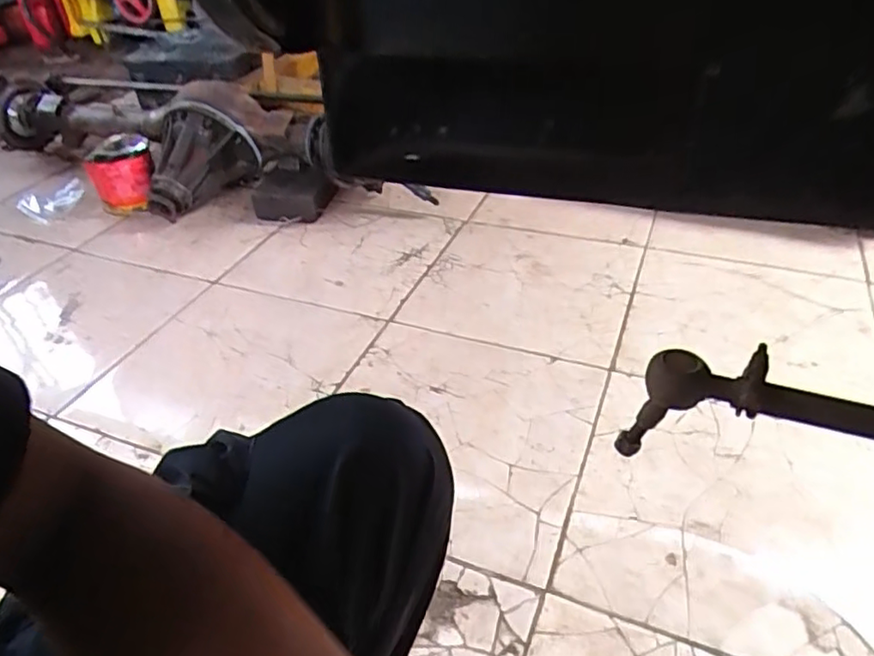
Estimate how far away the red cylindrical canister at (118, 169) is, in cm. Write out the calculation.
Opposite edges: (119, 134), (119, 214)
Actual size ~ 19.0 cm
Size in the image = 214 - 134 = 80 px
Focal length ~ 620 px
Depth = focal length * actual size / size in the image = 620 * 19.0 / 80 = 147.2 cm
